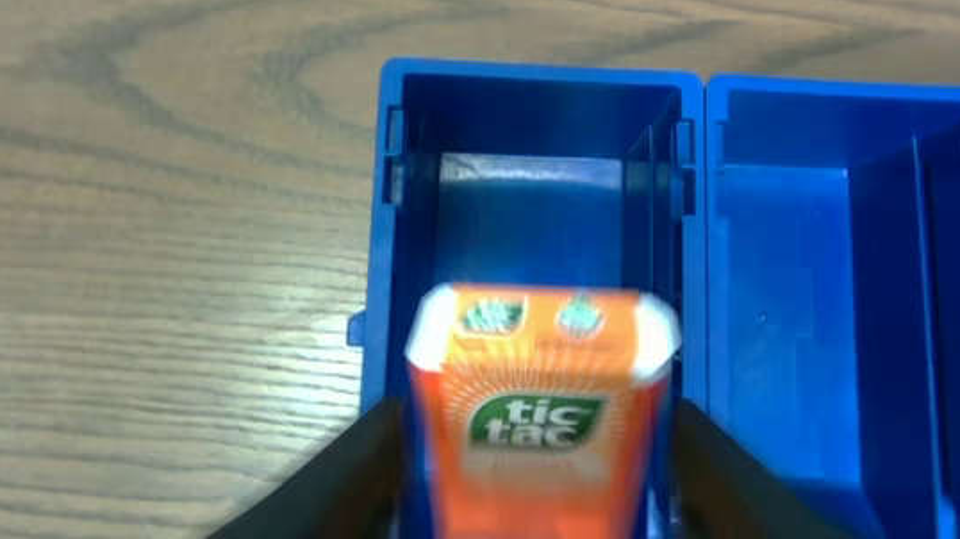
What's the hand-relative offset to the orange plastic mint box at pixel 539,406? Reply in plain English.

The three-part move needed to put the fingertips on the orange plastic mint box at pixel 539,406 is 0.002 meters right, 0.019 meters up and 0.013 meters back.

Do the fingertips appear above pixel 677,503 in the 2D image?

Yes.

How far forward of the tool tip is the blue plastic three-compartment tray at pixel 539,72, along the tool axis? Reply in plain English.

The approach depth from the fingertips to the blue plastic three-compartment tray at pixel 539,72 is about 0.110 meters.

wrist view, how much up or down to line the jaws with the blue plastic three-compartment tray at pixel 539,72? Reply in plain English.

Aligning the fingers with the blue plastic three-compartment tray at pixel 539,72, as seen in the wrist camera, takes a vertical move of 0.035 meters up.

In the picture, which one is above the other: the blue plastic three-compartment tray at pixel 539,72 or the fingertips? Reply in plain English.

In the picture, the blue plastic three-compartment tray at pixel 539,72 is above the fingertips.

